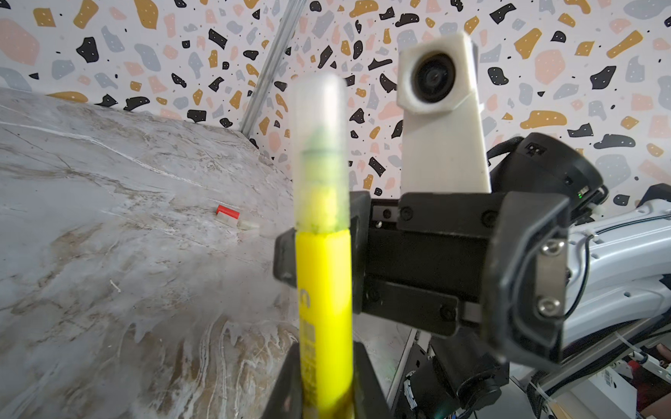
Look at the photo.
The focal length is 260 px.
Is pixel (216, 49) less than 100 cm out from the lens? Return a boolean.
true
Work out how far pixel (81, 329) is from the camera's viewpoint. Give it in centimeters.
23.1 cm
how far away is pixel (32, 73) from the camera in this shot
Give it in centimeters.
44.0 cm
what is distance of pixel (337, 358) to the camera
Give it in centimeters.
6.8 cm
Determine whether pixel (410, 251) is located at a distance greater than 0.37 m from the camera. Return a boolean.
false
